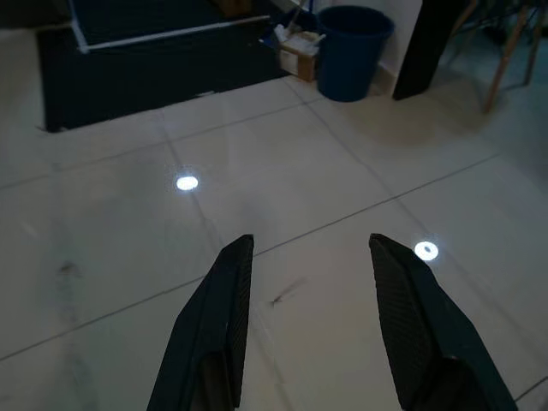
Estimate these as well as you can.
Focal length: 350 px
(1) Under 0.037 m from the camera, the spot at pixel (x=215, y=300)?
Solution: no
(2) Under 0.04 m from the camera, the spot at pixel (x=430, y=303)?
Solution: no
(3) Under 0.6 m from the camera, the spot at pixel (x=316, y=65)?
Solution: no
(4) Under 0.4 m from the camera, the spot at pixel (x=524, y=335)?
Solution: no
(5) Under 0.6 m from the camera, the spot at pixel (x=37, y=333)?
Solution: no
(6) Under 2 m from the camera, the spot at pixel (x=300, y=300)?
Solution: yes
